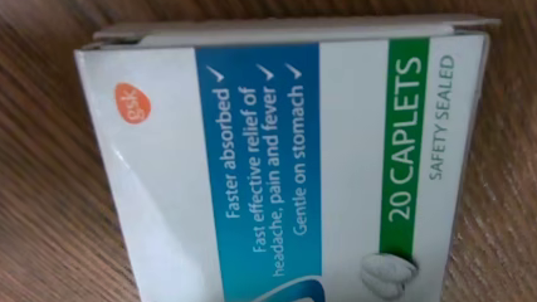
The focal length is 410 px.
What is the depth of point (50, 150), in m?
0.081
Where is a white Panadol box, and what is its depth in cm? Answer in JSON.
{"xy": [283, 126], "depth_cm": 5.5}
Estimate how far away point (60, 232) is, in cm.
8.8
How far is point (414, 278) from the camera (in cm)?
6.7
